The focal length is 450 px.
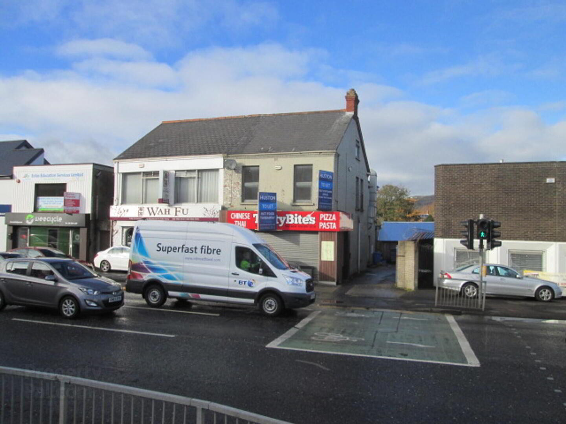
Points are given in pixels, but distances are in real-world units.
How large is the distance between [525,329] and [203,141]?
18334 millimetres

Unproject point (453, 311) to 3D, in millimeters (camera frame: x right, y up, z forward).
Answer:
(5305, -3107, 13891)

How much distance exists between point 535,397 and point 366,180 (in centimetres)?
2443

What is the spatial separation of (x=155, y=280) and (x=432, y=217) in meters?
50.8

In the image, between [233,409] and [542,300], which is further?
[542,300]

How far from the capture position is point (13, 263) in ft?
40.2

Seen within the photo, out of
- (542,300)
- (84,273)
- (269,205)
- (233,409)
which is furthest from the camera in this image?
(269,205)

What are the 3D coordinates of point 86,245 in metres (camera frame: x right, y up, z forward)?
(-11.27, -1.91, 25.67)

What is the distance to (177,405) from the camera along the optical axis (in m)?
5.80

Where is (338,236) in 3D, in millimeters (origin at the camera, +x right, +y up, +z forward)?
(2627, -1142, 21125)

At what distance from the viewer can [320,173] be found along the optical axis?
20.1 metres

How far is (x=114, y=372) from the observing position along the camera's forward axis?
7062 mm

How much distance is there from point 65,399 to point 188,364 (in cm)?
330

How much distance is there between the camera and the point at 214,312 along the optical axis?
42.1 ft

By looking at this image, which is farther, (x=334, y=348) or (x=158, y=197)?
(x=158, y=197)

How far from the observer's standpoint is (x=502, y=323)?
40.9ft

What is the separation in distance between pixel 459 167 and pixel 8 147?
3807 centimetres

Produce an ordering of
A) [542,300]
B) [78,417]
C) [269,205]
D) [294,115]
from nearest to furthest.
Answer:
[78,417], [542,300], [269,205], [294,115]

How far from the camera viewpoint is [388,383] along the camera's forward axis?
6.87 meters

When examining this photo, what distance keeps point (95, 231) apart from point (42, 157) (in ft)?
56.4

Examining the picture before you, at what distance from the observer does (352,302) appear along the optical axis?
51.3ft

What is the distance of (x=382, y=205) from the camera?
5712cm

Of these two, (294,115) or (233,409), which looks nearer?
(233,409)
